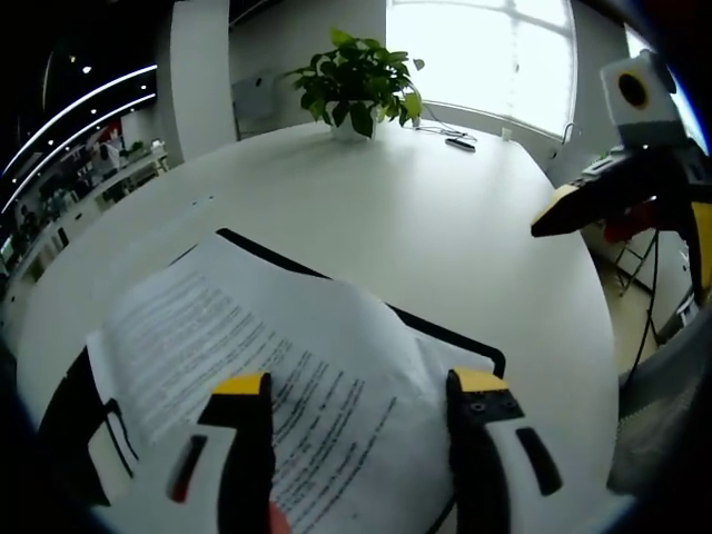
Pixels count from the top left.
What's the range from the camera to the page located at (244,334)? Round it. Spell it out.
fourteen centimetres

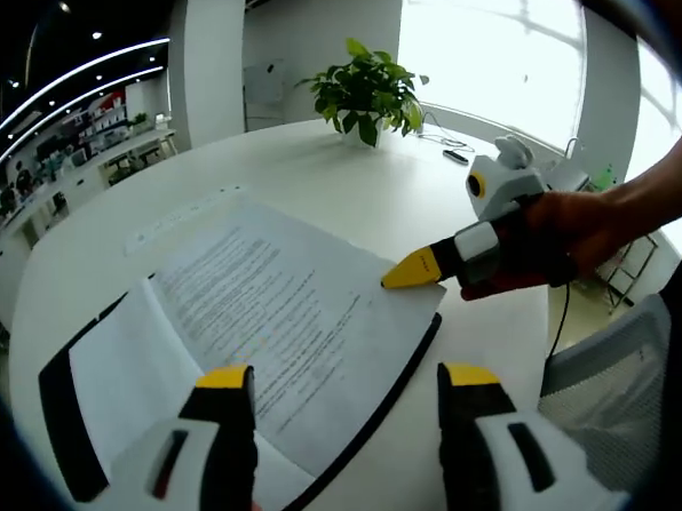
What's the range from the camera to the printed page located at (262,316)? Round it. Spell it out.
twenty-one centimetres

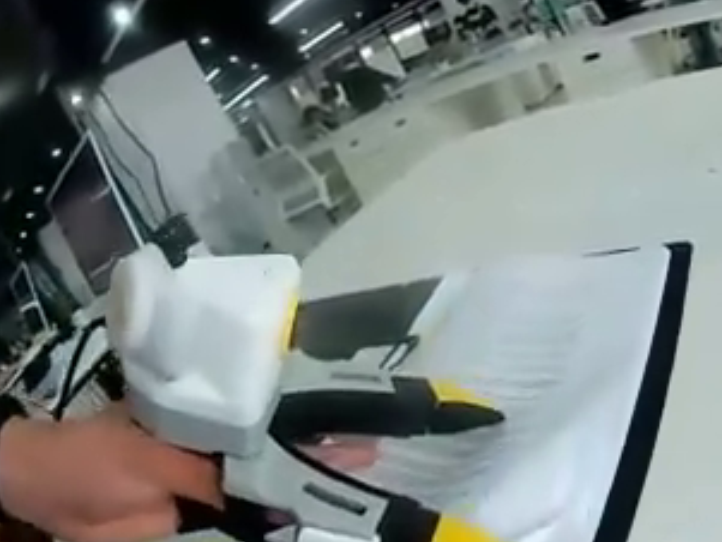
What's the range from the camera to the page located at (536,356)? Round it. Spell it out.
thirty-one centimetres

